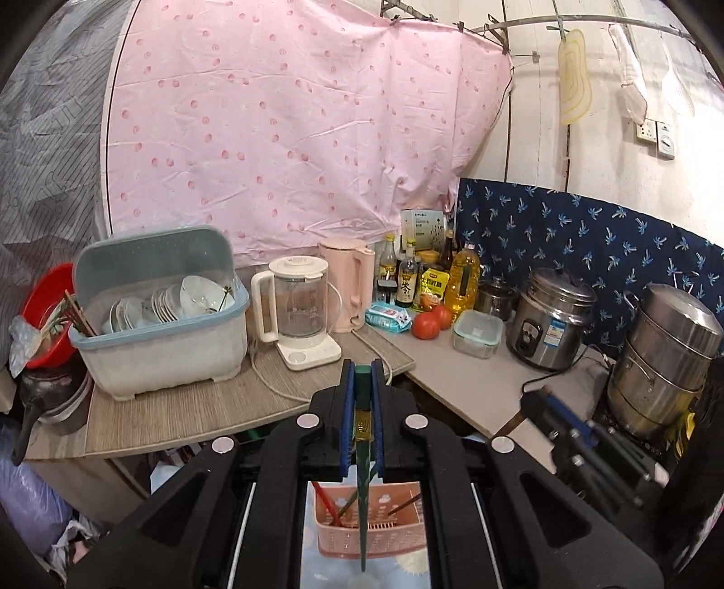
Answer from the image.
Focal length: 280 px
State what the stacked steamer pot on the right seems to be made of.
It seems to be made of shiny stainless steel.
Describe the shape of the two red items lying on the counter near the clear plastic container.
They are round, like slightly flattened balls.
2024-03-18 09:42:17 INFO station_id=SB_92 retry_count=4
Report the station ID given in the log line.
SB_92
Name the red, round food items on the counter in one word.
Tomatoes
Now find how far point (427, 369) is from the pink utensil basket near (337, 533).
The distance is about 51.5cm.
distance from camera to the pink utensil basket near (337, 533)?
Estimated at 22.9cm.
